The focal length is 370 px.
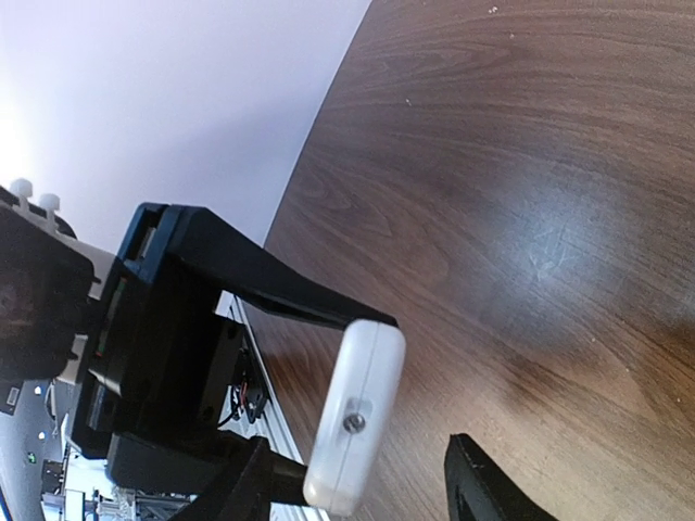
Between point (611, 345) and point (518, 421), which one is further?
point (518, 421)

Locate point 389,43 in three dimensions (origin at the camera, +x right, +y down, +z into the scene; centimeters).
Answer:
(5.2, -30.4, 46.1)

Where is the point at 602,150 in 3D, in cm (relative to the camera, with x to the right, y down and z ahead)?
(15.4, -6.7, 18.5)

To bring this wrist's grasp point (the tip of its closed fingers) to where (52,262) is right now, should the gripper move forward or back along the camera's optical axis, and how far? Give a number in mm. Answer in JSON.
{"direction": "back", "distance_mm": 25}

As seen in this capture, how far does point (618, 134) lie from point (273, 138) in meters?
0.57

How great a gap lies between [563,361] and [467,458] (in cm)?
14.0

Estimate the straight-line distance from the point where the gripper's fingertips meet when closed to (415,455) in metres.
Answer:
0.19

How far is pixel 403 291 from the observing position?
315 millimetres

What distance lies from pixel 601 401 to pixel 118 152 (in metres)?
0.72

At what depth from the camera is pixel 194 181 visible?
61.4 centimetres

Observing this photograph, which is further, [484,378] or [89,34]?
[89,34]

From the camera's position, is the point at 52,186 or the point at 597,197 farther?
the point at 52,186

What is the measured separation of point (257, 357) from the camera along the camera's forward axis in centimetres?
56.2

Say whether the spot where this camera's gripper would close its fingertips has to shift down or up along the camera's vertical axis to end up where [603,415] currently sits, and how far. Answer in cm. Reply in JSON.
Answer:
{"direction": "down", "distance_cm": 2.8}

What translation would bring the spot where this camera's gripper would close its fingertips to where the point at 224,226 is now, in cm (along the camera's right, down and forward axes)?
(-4.3, -6.5, 2.3)

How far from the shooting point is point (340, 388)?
83mm

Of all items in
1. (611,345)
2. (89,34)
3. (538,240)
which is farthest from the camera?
(89,34)

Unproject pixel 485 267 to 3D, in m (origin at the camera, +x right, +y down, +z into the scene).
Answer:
(0.093, 0.006, 0.247)

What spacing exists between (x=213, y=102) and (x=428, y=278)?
504 millimetres

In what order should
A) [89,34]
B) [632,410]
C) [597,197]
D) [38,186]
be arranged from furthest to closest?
[38,186]
[89,34]
[597,197]
[632,410]

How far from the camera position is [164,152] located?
1.882 ft

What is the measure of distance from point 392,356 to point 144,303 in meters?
0.08

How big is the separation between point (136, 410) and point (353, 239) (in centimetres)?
31.6

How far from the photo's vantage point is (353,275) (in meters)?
0.39

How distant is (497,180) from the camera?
254 millimetres

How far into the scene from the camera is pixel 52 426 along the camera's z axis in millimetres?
616

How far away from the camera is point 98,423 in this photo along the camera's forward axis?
10.0cm
